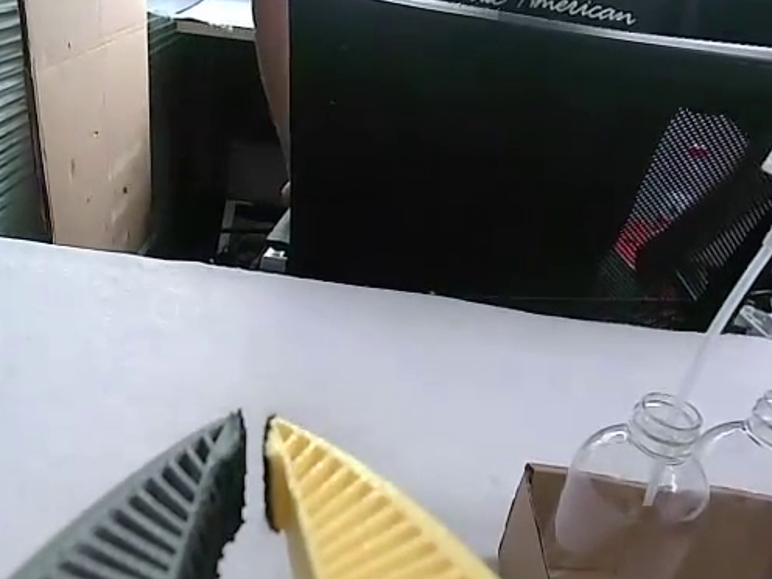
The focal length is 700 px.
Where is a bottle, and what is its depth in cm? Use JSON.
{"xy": [635, 492], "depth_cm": 22.3}
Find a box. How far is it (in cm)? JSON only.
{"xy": [736, 561], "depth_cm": 26.7}
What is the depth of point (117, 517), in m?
0.095
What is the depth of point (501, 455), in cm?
37.9
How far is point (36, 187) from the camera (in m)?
1.103
